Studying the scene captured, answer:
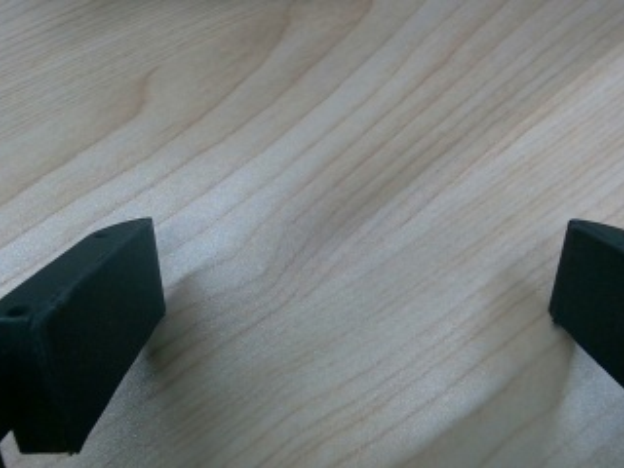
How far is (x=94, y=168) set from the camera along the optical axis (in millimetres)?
120

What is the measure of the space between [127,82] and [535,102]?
126mm

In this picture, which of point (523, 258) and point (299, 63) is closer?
point (523, 258)

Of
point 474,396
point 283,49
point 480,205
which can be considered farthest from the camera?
point 283,49

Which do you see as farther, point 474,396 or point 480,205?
point 480,205

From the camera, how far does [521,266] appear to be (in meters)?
0.104

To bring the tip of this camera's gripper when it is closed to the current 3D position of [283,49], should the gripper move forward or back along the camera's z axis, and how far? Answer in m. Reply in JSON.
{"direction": "forward", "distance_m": 0.025}

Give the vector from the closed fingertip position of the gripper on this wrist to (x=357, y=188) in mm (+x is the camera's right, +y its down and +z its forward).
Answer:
(0, -20, 2)

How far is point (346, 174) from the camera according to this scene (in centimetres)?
11.7

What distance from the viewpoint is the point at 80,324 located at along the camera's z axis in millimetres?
66

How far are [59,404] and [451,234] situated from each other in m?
0.090

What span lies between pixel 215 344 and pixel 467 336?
2.29 inches

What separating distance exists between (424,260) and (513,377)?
0.108 ft

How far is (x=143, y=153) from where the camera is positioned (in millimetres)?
122

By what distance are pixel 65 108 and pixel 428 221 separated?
11.2 centimetres

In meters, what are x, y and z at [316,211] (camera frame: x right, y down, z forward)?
(0.001, -0.006, 0.112)

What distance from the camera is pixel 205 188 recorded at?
0.116 m

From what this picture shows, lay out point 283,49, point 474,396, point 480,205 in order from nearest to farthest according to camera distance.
point 474,396
point 480,205
point 283,49

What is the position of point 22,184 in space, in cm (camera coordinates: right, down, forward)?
(-8.0, -1.4, 11.8)

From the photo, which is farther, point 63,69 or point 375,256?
point 63,69

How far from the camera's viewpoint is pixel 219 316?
10.1 centimetres

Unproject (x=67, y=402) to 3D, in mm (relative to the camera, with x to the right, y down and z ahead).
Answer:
(-36, 25, 63)

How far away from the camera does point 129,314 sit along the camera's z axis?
79 mm

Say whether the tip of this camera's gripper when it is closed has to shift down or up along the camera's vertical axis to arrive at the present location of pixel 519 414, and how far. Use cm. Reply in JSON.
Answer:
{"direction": "down", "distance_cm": 3.1}

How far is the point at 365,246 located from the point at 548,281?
0.046 metres

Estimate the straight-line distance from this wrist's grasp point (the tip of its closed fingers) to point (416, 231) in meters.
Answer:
0.017

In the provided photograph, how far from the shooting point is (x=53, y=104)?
0.427 feet
